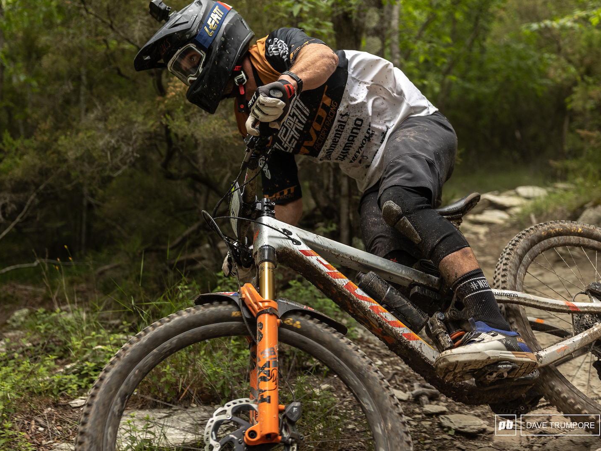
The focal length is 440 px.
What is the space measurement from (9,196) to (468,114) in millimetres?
15115

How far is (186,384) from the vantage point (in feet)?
7.42

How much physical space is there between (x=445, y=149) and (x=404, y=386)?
5.26 feet

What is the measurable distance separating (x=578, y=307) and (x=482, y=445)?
33.0 inches

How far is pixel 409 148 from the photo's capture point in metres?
1.98

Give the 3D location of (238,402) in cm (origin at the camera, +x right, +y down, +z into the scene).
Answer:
(-22, 62, 152)

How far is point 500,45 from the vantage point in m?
14.6

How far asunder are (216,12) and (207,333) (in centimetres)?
139

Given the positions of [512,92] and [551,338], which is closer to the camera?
[551,338]

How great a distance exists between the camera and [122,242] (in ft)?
19.4

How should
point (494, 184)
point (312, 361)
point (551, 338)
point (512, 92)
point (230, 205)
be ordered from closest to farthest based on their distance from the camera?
point (230, 205)
point (312, 361)
point (551, 338)
point (494, 184)
point (512, 92)

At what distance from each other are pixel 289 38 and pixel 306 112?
1.17ft

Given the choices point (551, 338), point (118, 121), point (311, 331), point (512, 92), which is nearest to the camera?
point (311, 331)

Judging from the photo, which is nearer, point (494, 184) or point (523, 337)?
point (523, 337)

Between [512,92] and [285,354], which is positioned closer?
[285,354]

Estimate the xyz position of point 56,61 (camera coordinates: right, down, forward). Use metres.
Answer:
(-3.21, -2.16, 5.64)

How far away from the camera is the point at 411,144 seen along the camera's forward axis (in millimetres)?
2005

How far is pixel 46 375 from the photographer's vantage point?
7.72 ft

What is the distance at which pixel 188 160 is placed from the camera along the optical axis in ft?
16.4

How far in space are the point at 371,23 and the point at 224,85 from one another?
8.08ft

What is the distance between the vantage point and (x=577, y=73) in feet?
30.0

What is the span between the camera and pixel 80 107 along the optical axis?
5781 millimetres

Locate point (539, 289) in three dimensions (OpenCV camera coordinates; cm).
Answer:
(236, 63, 437)
